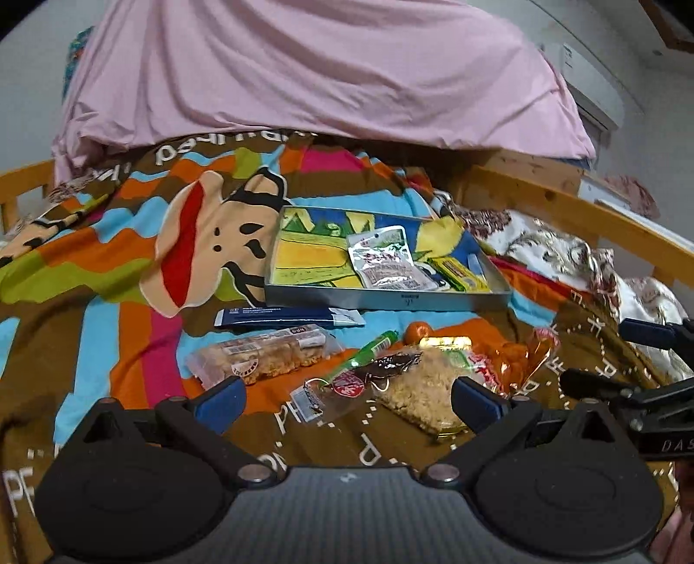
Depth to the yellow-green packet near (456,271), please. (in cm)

50.6

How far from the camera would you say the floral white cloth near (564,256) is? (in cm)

50.6

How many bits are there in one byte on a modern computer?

Eight bits

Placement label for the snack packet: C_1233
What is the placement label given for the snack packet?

The placement label for the snack packet is C_1233.

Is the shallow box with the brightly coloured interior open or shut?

The shallow box is open.

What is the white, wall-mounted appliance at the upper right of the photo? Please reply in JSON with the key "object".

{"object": "air conditioner"}

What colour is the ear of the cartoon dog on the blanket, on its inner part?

The inner part of the cartoon dog's ear is red.

